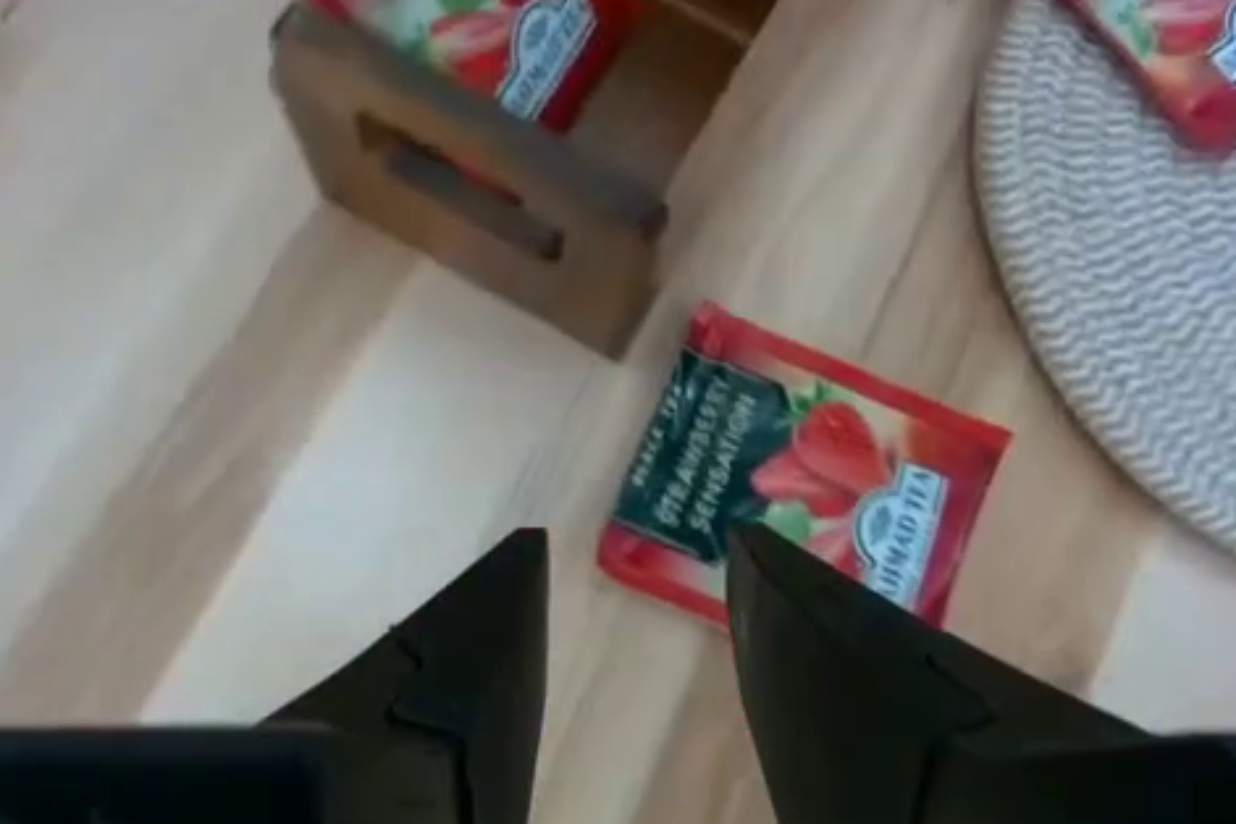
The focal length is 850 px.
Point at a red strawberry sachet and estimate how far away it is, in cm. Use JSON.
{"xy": [799, 447], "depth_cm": 18.4}
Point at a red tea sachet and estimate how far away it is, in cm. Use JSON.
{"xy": [1229, 17], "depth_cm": 20.3}
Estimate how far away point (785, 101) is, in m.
0.21
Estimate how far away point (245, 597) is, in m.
0.17
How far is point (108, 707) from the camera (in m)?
0.17
